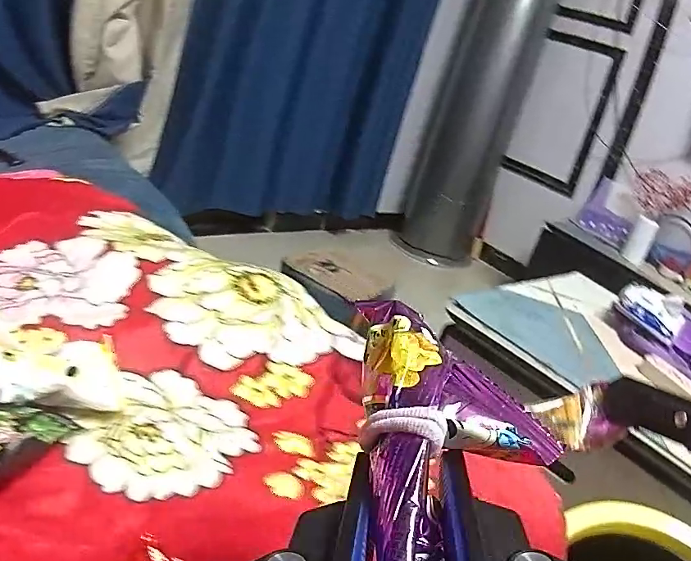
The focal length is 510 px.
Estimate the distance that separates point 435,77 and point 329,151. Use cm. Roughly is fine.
Just about 70 centimeters.

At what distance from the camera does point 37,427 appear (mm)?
Approximately 227 millimeters.

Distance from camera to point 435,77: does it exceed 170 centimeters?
Yes.

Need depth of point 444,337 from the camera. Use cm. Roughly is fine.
94 centimeters.

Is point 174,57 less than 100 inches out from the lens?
Yes.

